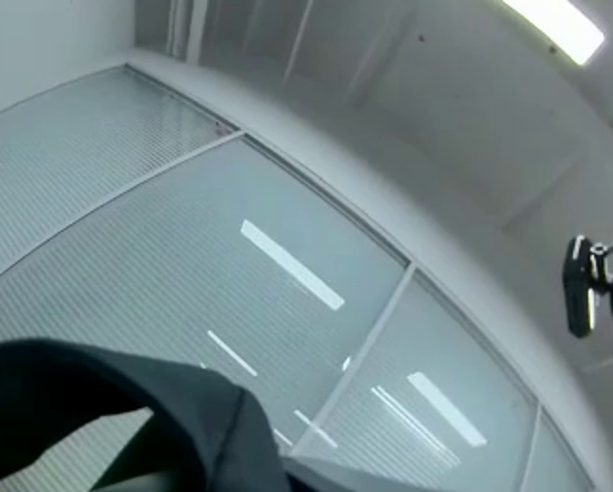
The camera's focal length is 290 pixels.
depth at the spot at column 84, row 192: 98.9 cm
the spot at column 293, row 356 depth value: 93.6 cm
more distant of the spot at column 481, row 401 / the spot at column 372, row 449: The spot at column 481, row 401
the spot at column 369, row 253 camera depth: 142.2 cm
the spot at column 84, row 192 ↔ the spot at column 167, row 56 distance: 163.5 cm
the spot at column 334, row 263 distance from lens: 128.3 cm
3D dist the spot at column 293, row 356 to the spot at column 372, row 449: 44.3 cm
